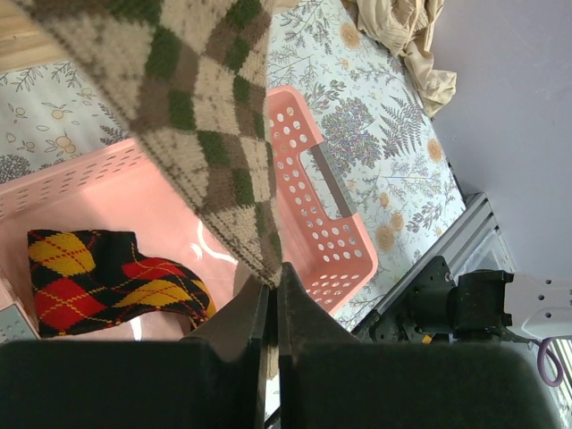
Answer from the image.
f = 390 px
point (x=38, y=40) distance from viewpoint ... 28.6 cm
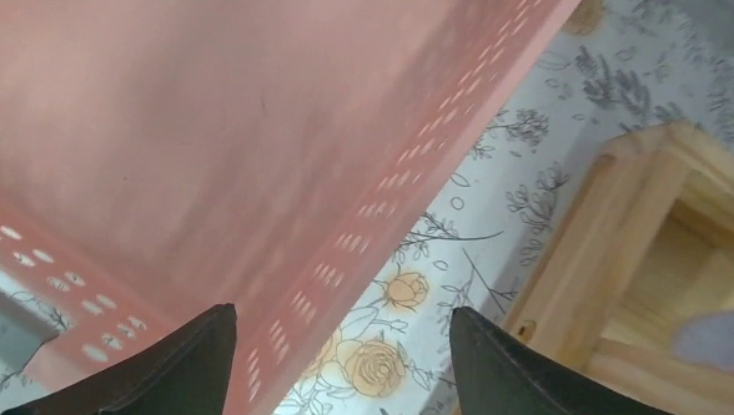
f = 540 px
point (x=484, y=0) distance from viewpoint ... 26.9 cm
